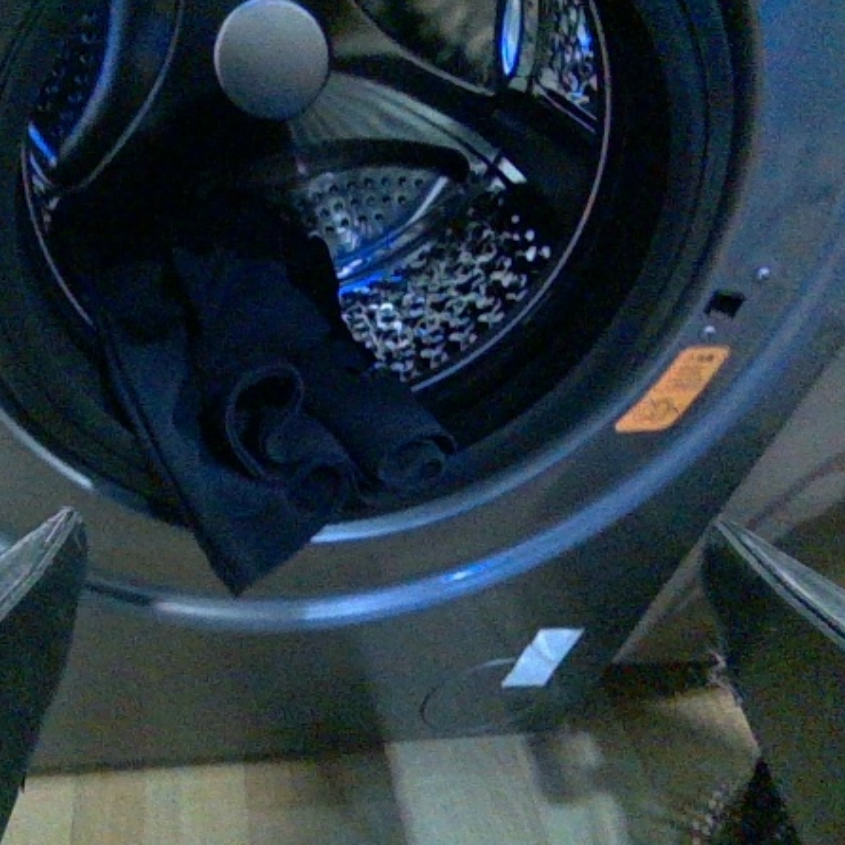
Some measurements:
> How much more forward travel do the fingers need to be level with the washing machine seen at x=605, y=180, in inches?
Still 13.6in.
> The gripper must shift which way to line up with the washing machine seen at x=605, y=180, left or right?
Should be right.
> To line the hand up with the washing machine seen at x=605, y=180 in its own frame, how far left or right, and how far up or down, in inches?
Go 6.0in to the right and 1.5in down.
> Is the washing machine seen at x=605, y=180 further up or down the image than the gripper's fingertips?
In the image, the washing machine seen at x=605, y=180 appears further up.
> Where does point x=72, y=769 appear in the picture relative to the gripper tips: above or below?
Point x=72, y=769 appears below the gripper tips in the picture.
